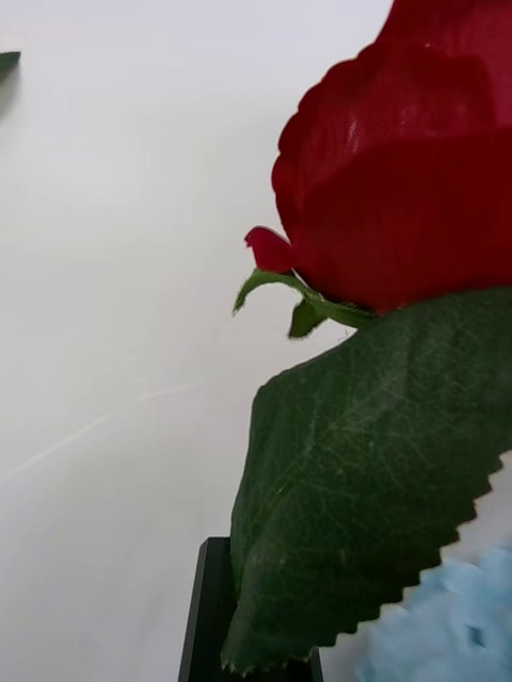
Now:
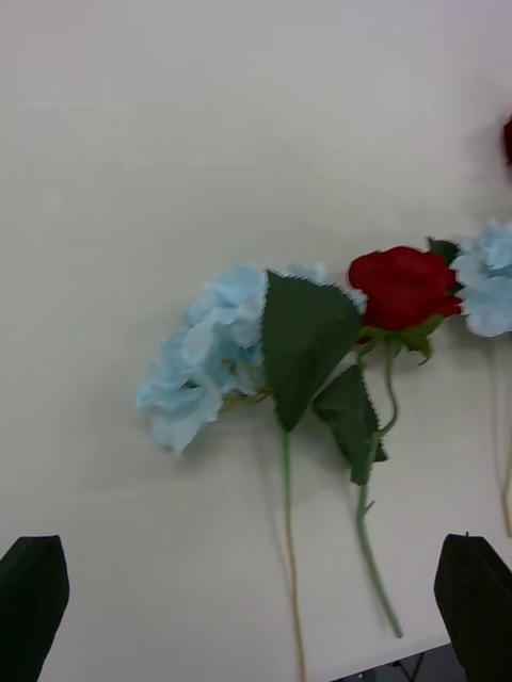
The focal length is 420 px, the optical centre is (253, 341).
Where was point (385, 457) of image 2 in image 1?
out of view
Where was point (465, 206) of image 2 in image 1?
out of view
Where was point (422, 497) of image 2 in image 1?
out of view
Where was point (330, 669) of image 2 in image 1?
out of view
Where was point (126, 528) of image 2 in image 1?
out of view
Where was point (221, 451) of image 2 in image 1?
out of view
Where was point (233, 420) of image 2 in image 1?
out of view
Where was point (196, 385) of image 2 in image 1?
out of view
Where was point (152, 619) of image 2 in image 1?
out of view
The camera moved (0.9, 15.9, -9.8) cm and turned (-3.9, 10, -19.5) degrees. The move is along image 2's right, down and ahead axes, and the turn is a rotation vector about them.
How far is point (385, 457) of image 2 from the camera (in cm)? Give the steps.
Same point in image 1: out of view, so can't triangulate
Estimated depth ≈ 34.6 cm
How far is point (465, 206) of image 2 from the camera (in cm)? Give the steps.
Same point in image 1: out of view, so can't triangulate
Estimated depth ≈ 40.8 cm
